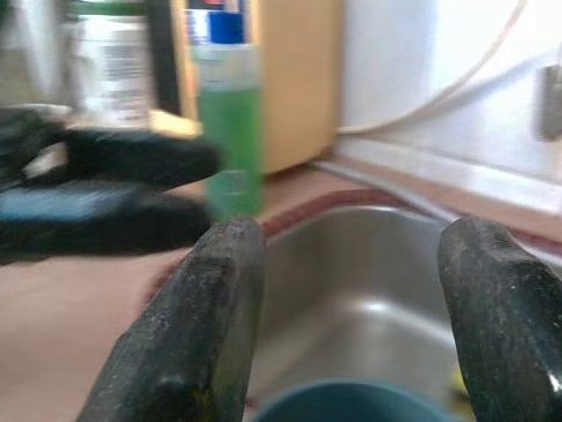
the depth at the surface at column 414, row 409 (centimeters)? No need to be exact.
16 cm
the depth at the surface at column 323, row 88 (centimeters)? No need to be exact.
59 cm
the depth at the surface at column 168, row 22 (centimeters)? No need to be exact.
57 cm
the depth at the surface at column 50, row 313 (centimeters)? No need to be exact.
35 cm
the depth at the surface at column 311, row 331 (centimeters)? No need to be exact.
55 cm
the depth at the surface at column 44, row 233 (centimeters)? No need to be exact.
15 cm
